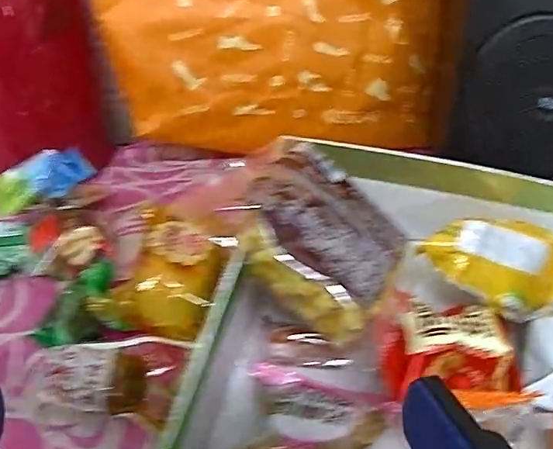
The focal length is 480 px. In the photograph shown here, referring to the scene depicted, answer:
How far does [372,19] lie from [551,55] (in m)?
0.141

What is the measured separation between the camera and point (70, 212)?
11.04 inches

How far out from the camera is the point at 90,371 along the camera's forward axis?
8.56 inches

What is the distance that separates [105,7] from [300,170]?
19.8 centimetres

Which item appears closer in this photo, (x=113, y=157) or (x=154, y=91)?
(x=154, y=91)

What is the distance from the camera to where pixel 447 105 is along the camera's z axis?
1.041ft

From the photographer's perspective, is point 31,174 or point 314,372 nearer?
point 314,372

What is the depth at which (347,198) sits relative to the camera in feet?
0.775

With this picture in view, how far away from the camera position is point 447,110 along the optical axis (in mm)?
314

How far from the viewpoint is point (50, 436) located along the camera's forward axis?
0.208m

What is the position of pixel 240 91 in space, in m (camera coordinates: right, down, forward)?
(-0.025, -0.100, 0.351)

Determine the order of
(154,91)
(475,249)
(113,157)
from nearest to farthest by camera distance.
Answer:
(475,249), (154,91), (113,157)

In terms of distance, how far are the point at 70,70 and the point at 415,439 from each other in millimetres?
363

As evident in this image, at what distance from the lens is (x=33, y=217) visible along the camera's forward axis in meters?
0.286

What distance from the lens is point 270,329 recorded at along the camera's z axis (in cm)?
25.3

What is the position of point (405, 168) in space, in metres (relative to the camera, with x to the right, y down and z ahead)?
(0.081, -0.035, 0.291)

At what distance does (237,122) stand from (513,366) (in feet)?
0.852

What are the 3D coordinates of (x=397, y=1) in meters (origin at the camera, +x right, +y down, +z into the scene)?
(0.098, -0.170, 0.331)

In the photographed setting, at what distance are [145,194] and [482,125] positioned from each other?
253 millimetres

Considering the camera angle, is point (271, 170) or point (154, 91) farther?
point (154, 91)

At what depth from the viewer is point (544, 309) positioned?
0.202m

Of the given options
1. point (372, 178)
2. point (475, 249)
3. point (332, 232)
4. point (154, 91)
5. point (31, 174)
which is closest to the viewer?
point (332, 232)

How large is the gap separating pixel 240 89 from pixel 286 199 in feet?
0.548
